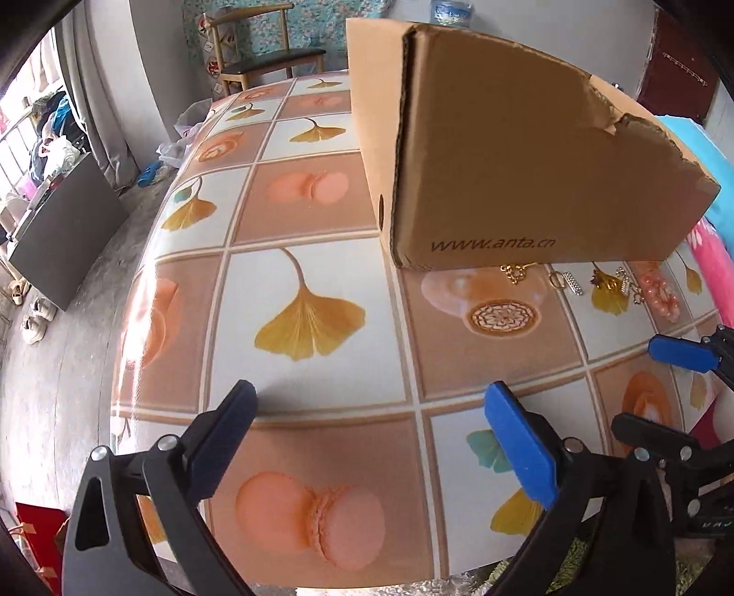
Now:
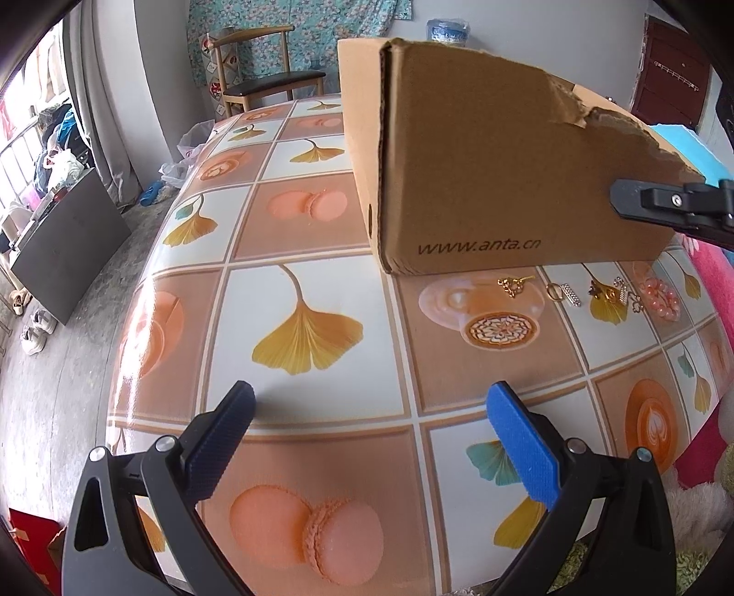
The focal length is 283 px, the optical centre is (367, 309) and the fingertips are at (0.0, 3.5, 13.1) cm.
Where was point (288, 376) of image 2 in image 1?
[291, 362]
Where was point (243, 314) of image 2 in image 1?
[244, 299]
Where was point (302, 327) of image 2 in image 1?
[304, 312]
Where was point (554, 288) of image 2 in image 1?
[556, 276]
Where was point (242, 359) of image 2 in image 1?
[245, 345]
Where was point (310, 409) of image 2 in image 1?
[312, 396]
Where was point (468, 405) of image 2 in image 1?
[468, 393]
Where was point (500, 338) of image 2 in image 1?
[501, 325]
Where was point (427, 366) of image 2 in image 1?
[429, 353]
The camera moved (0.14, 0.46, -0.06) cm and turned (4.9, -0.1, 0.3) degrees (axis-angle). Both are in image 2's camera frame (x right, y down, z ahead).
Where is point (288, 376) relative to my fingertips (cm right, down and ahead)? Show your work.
In image 1: (291, 362)
Lens distortion: small
Without the rotation = (291, 362) rotated by (-4.9, 0.1, -0.3) degrees = (290, 388)
Disparity in y = 388 − 376 = 12 px
Pixels from centre = 388 − 309 = 79 px
Depth = (focal length × move down − pixels from centre × move ahead) ÷ disparity = (283 × 0.46 − 79 × (-0.06)) ÷ 12 = (130.18 − (-4.74)) ÷ 12 = 134.92 ÷ 12 = 11.2 cm
Right of the camera ≈ -3.3 cm
Down from the camera ≈ 2.8 cm
From the fingertips = (right, down, depth) − fingertips = (-3.3, 2.8, 11.2) − (0.0, 3.5, 13.1) = (-3.3, -0.7, -1.9) cm
Between the fingers? maybe
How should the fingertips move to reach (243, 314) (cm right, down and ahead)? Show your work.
In image 1: (244, 299)
Lens distortion: small
Without the rotation = (244, 299) rotated by (-4.9, 0.1, -0.3) degrees = (245, 324)
Disparity in y = 324 − 314 = 10 px
Pixels from centre = 324 − 309 = 15 px
Depth = (focal length × move down − pixels from centre × move ahead) ÷ disparity = (283 × 0.46 − 15 × (-0.06)) ÷ 10 = (130.18 − (-0.9)) ÷ 10 = 131.08 ÷ 10 = 13.1 cm
Right of the camera ≈ -6.2 cm
Down from the camera ≈ 0.2 cm
From the fingertips = (right, down, depth) − fingertips = (-6.2, 0.2, 13.1) − (0.0, 3.5, 13.1) = (-6.2, -3.3, 0.0) cm
Between the fingers? no
